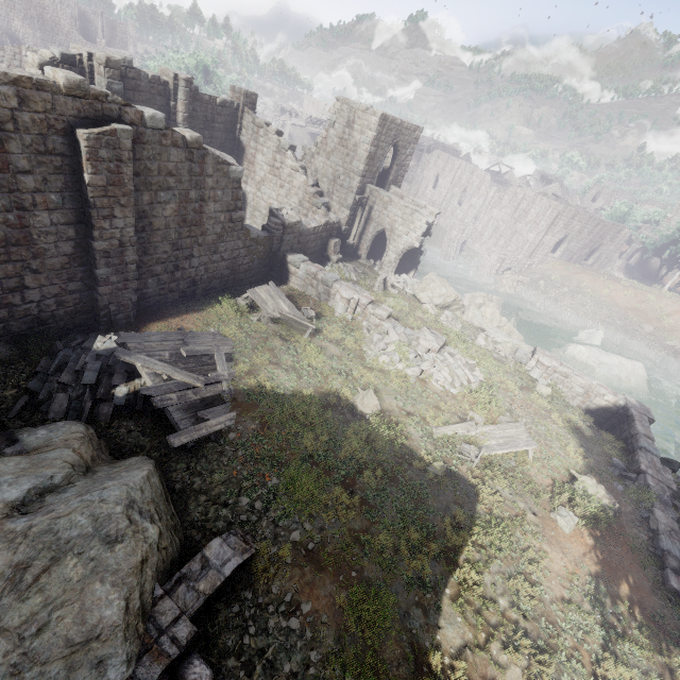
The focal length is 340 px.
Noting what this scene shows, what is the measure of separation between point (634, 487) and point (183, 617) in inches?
597

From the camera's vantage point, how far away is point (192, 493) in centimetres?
841

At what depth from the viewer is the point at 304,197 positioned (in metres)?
22.7

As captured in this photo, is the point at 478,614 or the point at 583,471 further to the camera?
the point at 583,471

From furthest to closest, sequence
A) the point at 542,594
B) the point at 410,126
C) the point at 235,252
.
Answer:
1. the point at 410,126
2. the point at 235,252
3. the point at 542,594

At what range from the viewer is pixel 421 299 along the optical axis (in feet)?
72.3

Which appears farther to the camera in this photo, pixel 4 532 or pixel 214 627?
pixel 214 627

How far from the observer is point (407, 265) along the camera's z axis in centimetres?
2908

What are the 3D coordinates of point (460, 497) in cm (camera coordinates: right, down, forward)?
(361, 472, 1018)

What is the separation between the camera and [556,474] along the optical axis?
12.2 meters

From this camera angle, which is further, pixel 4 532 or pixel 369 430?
pixel 369 430

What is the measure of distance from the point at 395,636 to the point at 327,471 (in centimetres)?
401

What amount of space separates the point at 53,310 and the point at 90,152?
17.1 ft

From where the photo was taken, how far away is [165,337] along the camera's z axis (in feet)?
36.7

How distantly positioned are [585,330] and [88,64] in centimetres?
4208

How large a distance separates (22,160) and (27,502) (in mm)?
8110

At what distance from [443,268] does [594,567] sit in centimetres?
3634

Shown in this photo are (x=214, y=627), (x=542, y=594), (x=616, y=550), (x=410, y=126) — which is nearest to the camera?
(x=214, y=627)

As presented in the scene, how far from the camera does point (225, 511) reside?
27.1 feet

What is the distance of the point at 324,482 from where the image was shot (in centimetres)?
951

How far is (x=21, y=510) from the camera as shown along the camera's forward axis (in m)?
5.83

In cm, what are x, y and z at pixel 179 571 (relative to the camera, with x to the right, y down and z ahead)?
(-326, 468, 689)

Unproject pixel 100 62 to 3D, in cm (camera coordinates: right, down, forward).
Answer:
(-1079, -1251, 1530)
